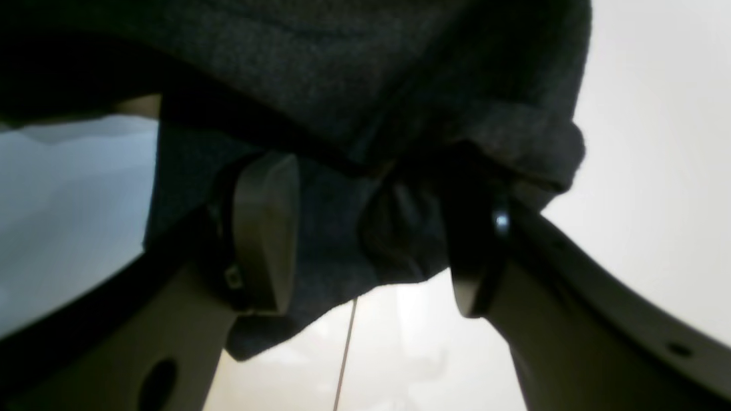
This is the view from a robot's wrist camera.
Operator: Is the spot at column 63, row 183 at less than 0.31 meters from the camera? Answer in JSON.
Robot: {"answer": true}
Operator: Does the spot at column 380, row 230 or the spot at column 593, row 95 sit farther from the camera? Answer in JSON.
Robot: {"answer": "spot at column 593, row 95"}
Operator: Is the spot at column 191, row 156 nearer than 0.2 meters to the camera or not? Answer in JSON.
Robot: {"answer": true}
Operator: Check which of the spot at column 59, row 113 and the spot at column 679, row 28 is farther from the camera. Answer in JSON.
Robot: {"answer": "spot at column 679, row 28"}
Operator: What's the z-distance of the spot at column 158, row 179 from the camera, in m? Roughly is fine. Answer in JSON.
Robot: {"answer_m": 0.14}
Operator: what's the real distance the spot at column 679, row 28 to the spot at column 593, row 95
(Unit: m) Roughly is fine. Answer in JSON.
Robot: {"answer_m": 0.07}
